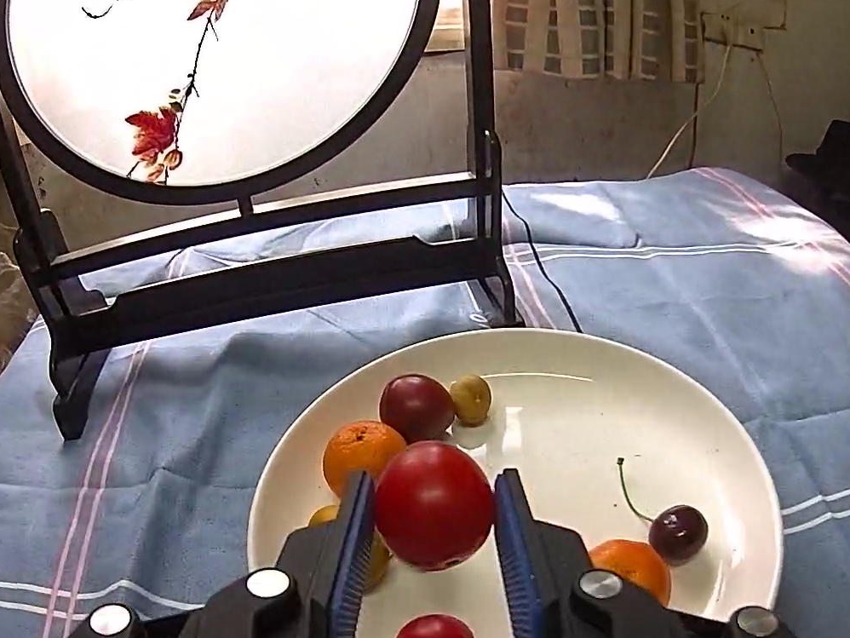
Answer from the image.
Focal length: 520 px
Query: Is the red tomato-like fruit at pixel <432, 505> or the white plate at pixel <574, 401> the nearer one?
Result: The red tomato-like fruit
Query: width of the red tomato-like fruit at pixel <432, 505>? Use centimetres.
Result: 2.8 cm
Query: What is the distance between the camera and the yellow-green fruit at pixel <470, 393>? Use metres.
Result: 0.298 m
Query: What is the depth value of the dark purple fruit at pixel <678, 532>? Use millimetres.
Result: 210 mm
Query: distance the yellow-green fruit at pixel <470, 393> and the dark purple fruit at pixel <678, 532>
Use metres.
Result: 0.139 m
